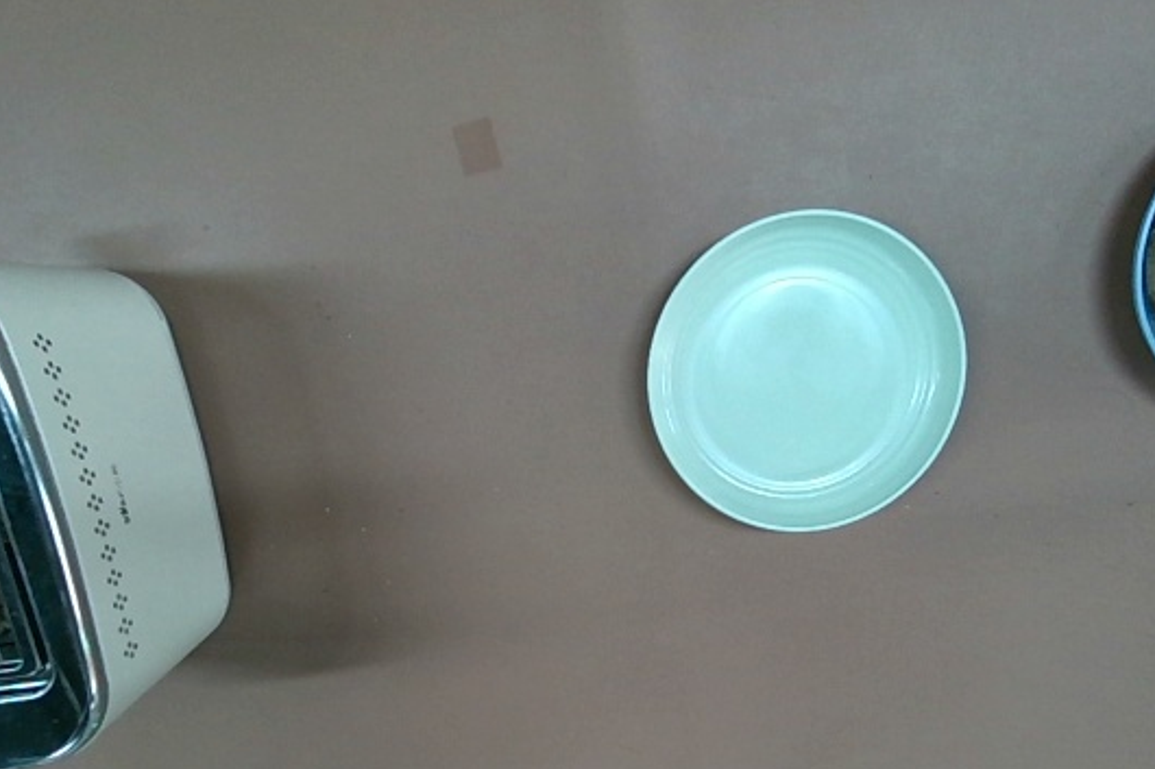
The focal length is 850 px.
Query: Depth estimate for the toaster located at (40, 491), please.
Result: It's roughly 38.4 centimeters from the lens.
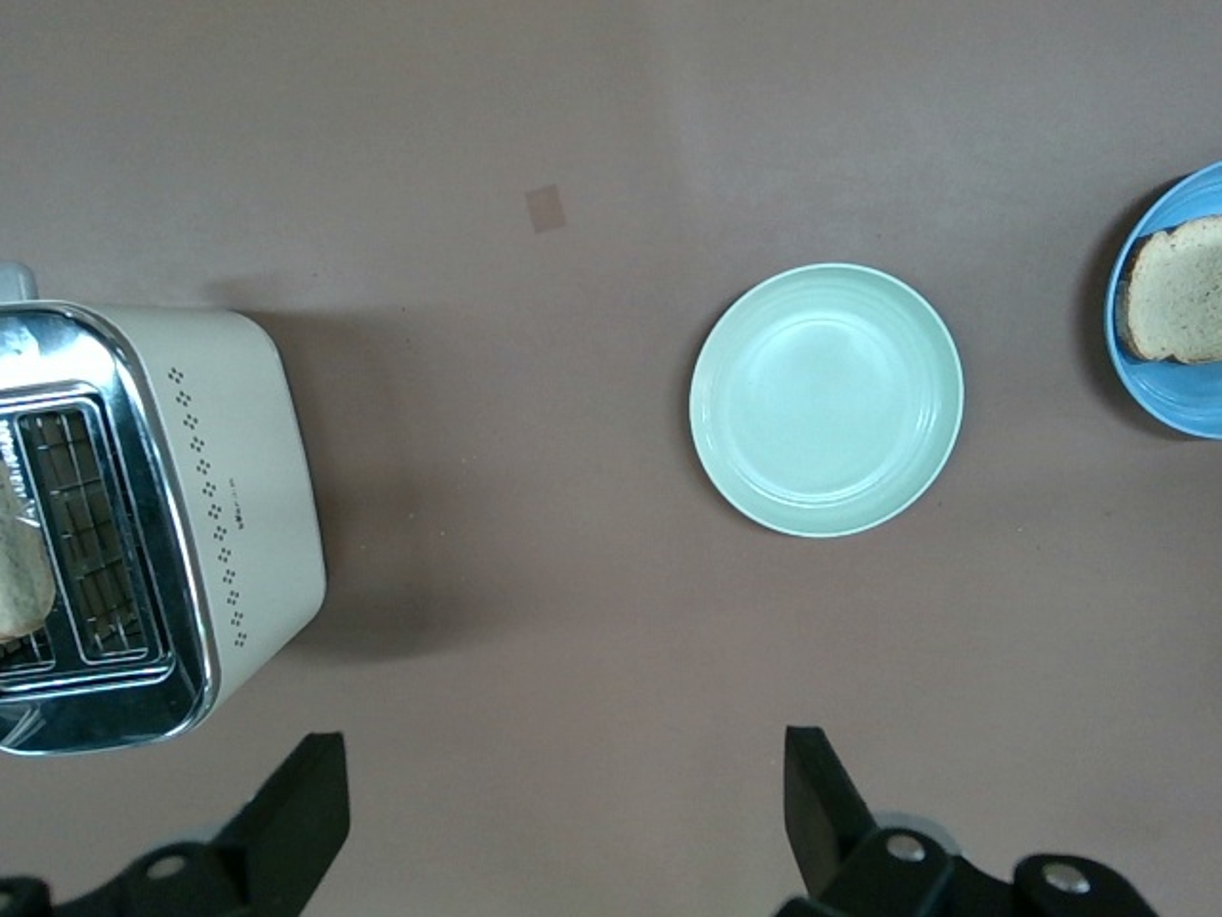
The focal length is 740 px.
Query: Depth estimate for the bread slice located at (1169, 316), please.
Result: It's roughly 52.7 centimeters from the lens.
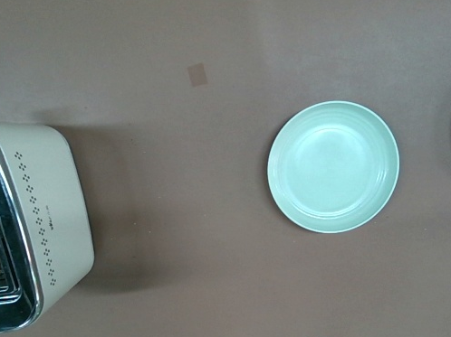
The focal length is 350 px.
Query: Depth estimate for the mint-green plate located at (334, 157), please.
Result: It's roughly 54.1 centimeters from the lens.
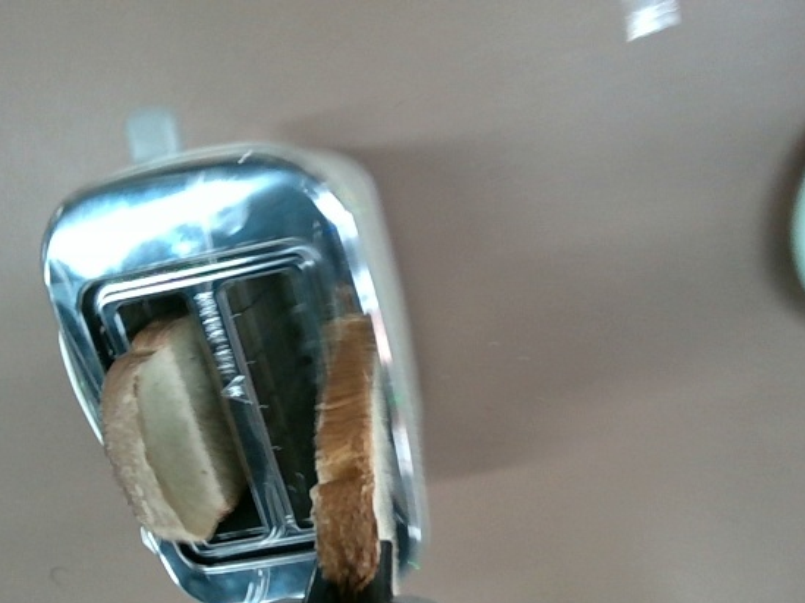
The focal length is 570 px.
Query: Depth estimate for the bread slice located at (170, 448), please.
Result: It's roughly 25.9 centimeters from the lens.
